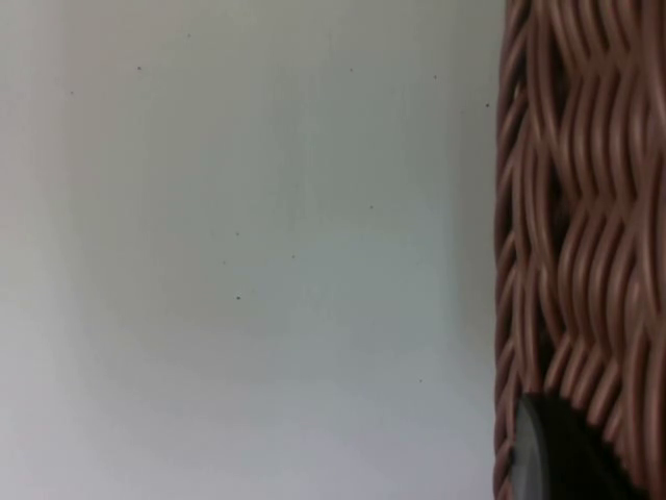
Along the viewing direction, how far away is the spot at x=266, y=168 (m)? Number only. 0.251
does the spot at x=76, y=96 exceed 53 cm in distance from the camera no
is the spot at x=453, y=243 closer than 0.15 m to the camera no
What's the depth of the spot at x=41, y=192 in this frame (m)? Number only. 0.223
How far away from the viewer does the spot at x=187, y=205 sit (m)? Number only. 0.242
